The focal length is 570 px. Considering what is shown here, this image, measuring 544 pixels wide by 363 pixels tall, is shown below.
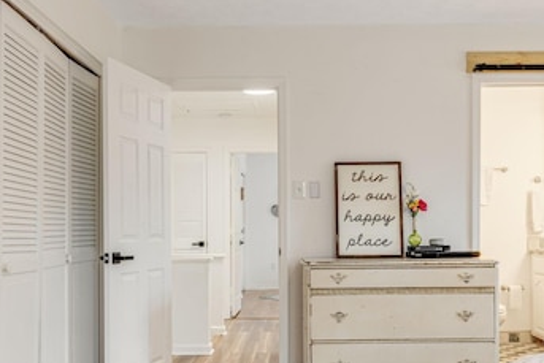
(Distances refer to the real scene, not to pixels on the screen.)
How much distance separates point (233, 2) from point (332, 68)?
821 millimetres

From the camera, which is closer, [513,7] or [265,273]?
[513,7]

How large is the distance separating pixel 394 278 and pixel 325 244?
24.9 inches

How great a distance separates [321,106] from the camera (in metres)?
4.01

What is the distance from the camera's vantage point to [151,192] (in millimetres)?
3715

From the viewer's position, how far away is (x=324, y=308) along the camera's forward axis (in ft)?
11.3

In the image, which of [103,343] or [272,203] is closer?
[103,343]

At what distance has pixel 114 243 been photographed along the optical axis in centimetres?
329

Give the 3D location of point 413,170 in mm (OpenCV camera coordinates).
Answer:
(980, -72, 3951)

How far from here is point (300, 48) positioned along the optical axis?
4045mm

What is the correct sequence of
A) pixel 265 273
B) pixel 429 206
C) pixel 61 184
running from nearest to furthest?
pixel 61 184 < pixel 429 206 < pixel 265 273

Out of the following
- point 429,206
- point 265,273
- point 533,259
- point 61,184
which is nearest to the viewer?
point 61,184

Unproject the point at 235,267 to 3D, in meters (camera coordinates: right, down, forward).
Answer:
(-0.46, 1.09, 7.15)

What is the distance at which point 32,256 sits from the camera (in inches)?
109

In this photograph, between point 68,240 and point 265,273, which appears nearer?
point 68,240

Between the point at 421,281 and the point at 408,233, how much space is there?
1.76 feet

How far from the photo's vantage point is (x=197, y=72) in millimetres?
4045

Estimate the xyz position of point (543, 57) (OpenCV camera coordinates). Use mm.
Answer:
(1858, -839, 3956)

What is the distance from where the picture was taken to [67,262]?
3212 millimetres

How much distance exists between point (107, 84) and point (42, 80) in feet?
1.38

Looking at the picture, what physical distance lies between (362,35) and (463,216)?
1.44 m

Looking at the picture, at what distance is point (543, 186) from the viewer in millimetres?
5511

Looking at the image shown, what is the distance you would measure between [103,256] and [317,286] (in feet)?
4.21
